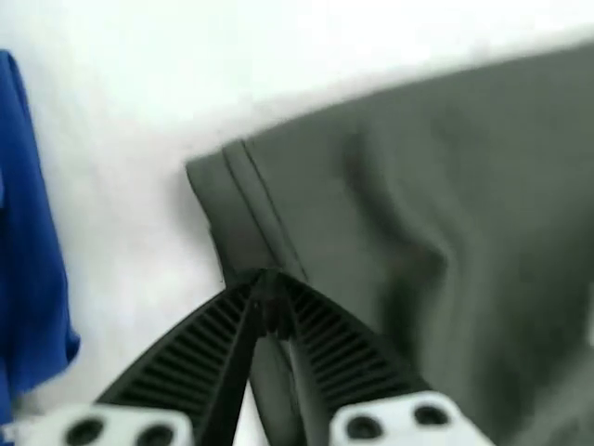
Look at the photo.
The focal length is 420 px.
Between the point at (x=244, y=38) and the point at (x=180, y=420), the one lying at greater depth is the point at (x=244, y=38).
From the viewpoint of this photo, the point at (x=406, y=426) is 7 cm away.
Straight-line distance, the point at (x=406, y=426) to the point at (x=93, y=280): 12 cm.
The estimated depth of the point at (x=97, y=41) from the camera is 13 cm.
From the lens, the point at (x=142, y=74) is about 13 cm away.
